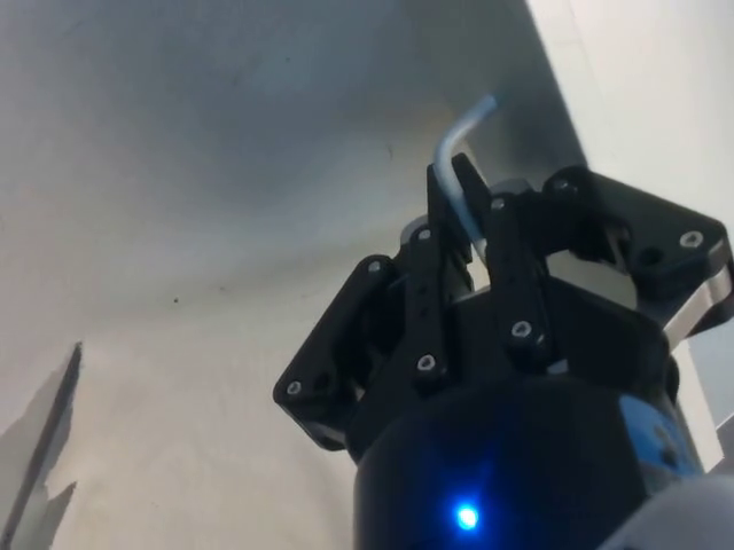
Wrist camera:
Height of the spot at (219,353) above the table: 0.0cm.
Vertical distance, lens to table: 47.9cm.
